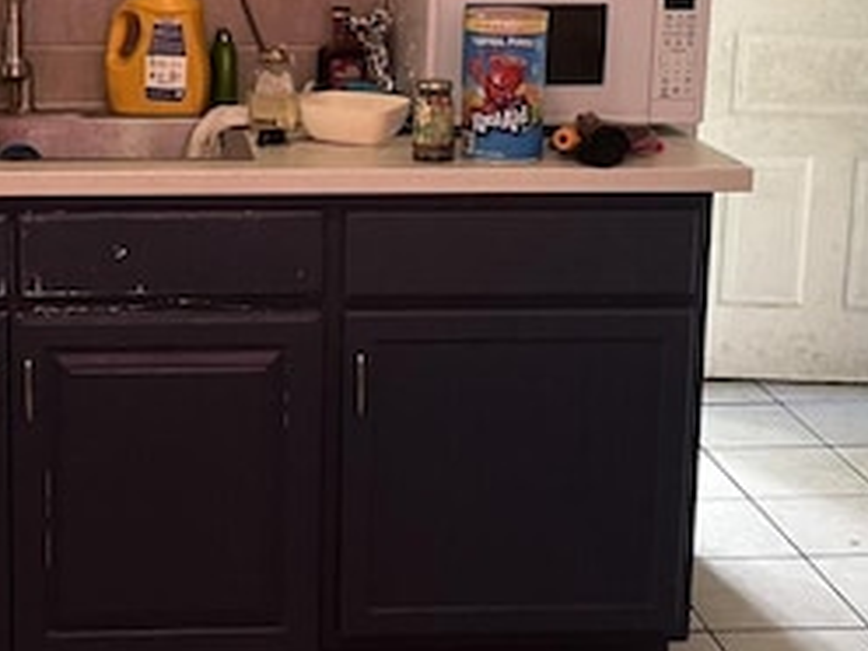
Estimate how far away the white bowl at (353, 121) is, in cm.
282.0
